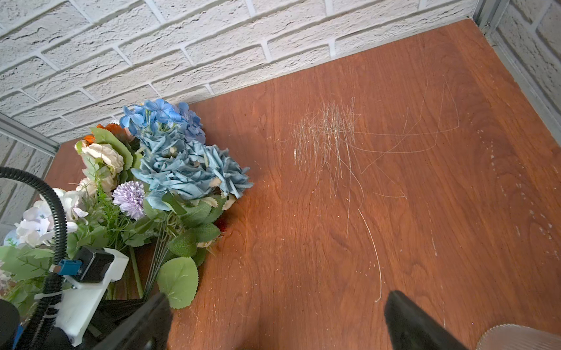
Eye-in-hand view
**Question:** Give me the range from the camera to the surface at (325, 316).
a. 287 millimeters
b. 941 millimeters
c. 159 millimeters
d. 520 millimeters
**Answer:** a.

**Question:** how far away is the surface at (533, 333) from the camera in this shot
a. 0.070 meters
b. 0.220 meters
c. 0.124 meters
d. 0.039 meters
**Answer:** b.

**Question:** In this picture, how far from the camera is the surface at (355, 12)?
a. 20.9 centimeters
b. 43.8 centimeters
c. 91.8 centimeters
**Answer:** b.

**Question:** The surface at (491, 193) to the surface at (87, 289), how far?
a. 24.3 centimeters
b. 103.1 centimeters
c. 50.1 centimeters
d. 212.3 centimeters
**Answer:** c.

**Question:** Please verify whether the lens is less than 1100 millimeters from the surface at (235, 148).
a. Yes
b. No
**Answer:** a.

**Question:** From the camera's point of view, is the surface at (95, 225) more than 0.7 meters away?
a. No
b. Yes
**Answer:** a.

